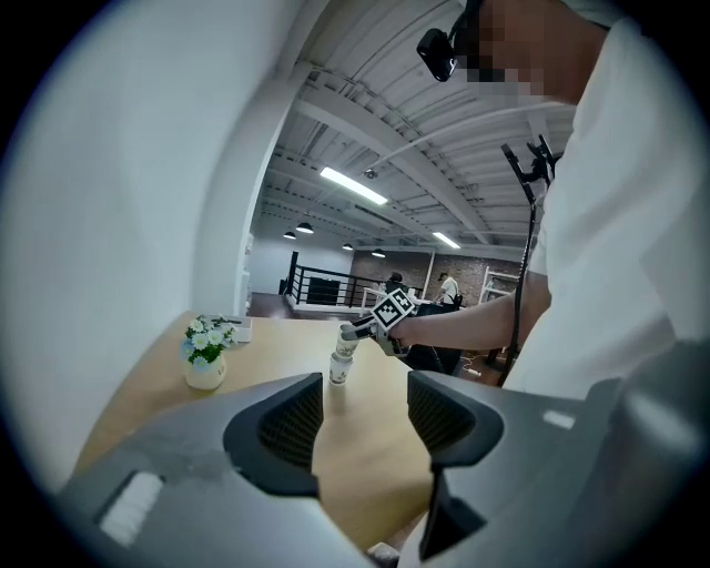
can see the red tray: N
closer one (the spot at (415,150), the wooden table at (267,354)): The wooden table at (267,354)
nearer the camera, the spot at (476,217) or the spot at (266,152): The spot at (266,152)
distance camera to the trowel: Not in frame
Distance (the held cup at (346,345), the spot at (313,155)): 3.25 meters
